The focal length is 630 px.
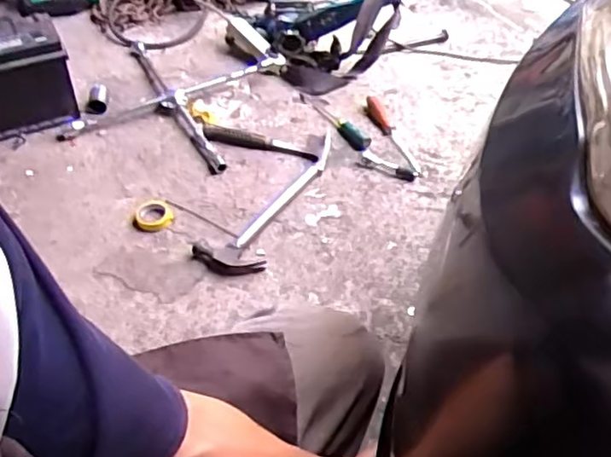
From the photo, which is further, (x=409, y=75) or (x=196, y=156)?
(x=409, y=75)

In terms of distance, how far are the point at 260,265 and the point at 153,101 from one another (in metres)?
0.54

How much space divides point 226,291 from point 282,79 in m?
0.69

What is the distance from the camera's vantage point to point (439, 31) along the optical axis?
1897 millimetres

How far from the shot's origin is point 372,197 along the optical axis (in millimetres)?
1327

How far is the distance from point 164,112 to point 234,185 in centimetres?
27.0

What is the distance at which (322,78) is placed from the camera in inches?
62.26

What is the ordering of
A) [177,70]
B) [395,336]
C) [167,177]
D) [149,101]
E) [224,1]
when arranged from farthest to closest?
[224,1] → [177,70] → [149,101] → [167,177] → [395,336]

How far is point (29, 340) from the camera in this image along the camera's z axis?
31.9 cm

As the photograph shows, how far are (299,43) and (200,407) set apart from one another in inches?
53.60

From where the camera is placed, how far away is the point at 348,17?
5.369ft

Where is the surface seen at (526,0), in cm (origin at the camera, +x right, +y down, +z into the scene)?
(79.1, -81.9, 225.0)

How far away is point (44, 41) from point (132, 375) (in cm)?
106.4

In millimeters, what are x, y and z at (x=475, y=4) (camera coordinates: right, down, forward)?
(558, -734, 2055)

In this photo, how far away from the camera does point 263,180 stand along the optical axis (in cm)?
133.9

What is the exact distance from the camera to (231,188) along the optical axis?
1.31 meters

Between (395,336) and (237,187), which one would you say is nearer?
(395,336)

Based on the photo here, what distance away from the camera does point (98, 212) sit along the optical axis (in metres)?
1.21

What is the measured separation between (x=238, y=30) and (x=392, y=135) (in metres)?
0.51

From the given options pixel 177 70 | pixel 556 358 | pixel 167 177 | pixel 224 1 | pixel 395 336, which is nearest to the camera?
pixel 556 358

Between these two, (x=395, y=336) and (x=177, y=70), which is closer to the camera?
(x=395, y=336)

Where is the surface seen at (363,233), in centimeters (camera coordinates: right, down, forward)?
(11.7, 0.9, 125.3)

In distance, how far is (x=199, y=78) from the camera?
63.17 inches
